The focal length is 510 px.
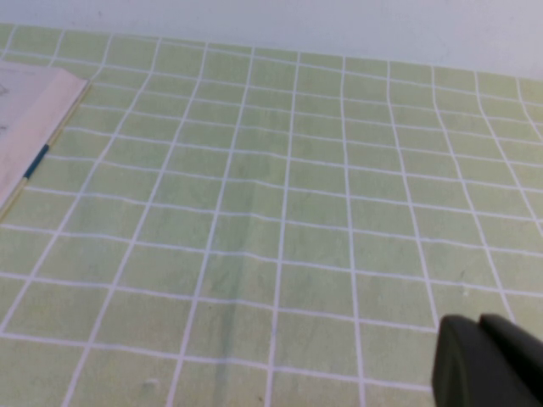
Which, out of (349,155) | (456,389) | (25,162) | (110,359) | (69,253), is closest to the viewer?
(456,389)

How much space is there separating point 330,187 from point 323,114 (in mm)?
111

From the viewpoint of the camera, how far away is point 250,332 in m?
0.287

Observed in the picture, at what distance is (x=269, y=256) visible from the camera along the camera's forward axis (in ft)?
1.094

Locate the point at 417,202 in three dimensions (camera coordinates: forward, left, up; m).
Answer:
(0.395, -0.113, 0.010)

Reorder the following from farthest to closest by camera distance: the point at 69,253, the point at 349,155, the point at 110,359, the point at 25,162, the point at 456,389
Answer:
1. the point at 349,155
2. the point at 25,162
3. the point at 69,253
4. the point at 110,359
5. the point at 456,389

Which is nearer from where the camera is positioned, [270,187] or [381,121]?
[270,187]

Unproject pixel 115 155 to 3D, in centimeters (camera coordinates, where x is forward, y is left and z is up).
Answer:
(39.9, 11.9, 4.6)

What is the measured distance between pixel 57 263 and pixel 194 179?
0.118 meters

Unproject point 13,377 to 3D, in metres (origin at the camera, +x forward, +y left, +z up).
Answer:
(0.253, 0.125, -0.080)

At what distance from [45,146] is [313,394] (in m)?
0.273

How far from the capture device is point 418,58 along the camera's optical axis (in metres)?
0.560

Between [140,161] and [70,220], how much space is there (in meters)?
0.080

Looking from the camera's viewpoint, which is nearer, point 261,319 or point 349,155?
point 261,319

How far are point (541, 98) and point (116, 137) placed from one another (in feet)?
1.418

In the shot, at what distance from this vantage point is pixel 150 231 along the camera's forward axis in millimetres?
340

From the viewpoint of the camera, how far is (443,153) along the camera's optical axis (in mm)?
452

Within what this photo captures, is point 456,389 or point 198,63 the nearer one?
point 456,389

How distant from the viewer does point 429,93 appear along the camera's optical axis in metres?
0.530

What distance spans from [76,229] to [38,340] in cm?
8.5

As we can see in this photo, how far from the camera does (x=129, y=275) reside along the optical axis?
0.309 meters

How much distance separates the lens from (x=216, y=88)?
0.497m

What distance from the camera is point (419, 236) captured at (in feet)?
1.193
